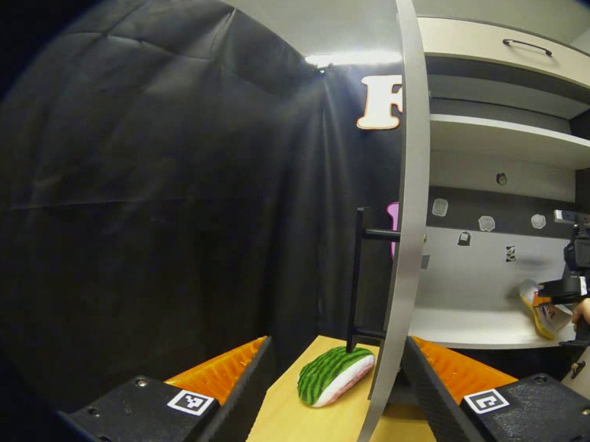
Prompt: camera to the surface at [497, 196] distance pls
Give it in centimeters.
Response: 45.7

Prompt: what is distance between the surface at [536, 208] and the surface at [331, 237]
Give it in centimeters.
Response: 79.1

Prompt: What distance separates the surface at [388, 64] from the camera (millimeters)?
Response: 901

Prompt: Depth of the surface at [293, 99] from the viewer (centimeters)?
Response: 91.8

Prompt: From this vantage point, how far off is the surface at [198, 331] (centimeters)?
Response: 63.4

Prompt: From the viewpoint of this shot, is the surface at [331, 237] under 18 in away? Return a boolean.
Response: False

